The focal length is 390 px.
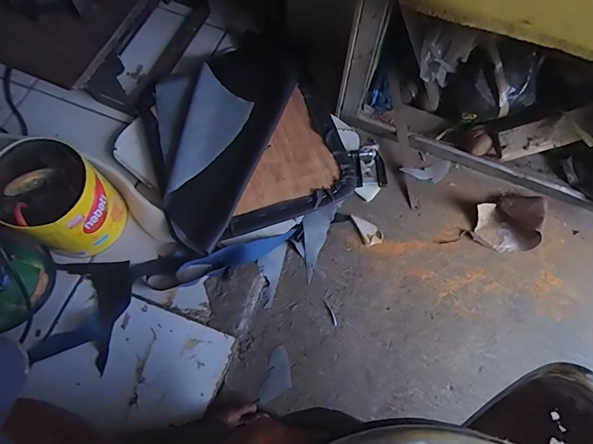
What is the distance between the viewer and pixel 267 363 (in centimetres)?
66.3

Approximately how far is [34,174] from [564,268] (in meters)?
0.92

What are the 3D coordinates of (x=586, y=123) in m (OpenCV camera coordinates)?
(0.547, -0.186, 0.717)

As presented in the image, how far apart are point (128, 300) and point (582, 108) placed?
2.892 ft

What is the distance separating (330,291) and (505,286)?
32.7 centimetres

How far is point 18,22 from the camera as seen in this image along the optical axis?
513 millimetres

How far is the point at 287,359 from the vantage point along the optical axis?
66.6 centimetres

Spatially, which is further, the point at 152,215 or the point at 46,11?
the point at 152,215

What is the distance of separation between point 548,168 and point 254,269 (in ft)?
2.04

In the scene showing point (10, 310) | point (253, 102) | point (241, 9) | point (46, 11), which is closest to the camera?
point (46, 11)

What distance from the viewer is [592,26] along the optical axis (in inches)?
16.60

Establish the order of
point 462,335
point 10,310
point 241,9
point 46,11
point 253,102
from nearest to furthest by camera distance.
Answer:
point 46,11, point 10,310, point 462,335, point 253,102, point 241,9

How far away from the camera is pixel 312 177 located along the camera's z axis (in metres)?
0.71

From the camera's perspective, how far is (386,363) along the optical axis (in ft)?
2.18

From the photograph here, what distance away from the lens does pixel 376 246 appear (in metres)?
0.73

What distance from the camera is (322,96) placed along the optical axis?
2.618 ft

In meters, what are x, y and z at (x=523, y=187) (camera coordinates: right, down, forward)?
(0.464, -0.070, 0.783)

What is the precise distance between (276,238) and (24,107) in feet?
1.82

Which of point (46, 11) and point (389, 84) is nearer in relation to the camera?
point (46, 11)

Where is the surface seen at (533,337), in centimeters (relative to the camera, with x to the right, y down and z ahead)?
(42.2, 20.7, 68.3)

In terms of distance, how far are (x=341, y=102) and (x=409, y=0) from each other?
0.29 metres

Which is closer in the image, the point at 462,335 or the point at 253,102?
the point at 462,335

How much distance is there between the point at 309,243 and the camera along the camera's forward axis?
2.401 feet
